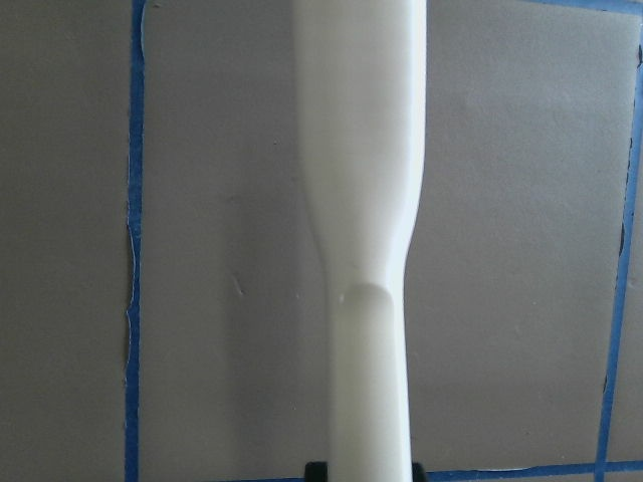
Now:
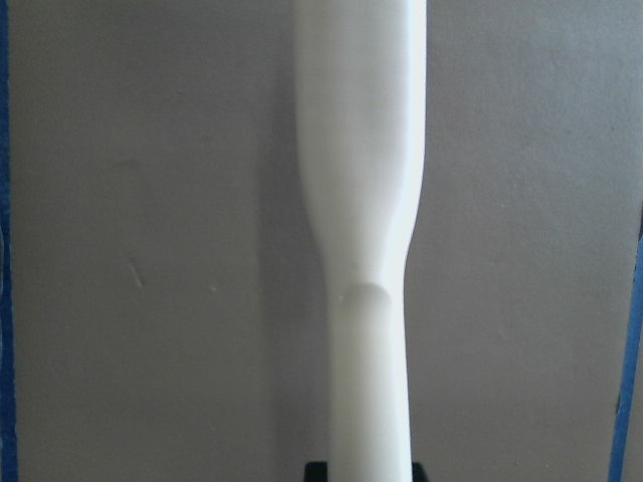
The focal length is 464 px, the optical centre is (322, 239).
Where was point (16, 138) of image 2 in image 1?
[148, 179]
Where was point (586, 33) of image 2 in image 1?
[579, 99]
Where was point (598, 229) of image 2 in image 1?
[589, 247]
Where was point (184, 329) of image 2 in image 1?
[273, 329]
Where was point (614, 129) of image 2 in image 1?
[600, 171]
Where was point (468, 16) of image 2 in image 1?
[492, 86]
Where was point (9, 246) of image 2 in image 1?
[139, 264]
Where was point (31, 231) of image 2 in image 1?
[157, 252]
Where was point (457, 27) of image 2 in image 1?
[484, 95]
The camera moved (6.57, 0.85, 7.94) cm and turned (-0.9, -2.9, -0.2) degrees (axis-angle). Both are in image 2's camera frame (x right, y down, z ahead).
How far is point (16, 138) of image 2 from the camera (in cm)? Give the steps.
Same point in image 1: (148, 179)
Lens distortion: small
With the camera's turn undone = (148, 179) rotated by (0.9, 2.9, 0.2) degrees = (174, 172)
Disparity in x = 174 - 16 = 158 px
Pixels from centre = 174 - 322 = -148 px
Depth = (focal length * move right - pixels from centre * move ahead) / disparity = (464 * 6.57 - (-148) * 7.94) / 158 = (3048.48 - (-1175.12)) / 158 = 4223.6 / 158 = 26.7 cm
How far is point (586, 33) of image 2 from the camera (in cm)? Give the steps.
Same point in image 1: (579, 99)
Lens distortion: small
With the camera's turn undone = (579, 99) rotated by (0.9, 2.9, 0.2) degrees = (613, 88)
Disparity in y = 88 - 33 = 55 px
Pixels from centre = 88 - 239 = -151 px
Depth = (focal length * move down - pixels from centre * move ahead) / disparity = (464 * 0.85 - (-151) * 7.94) / 55 = (394.4 - (-1198.94)) / 55 = 1593.34 / 55 = 29.0 cm
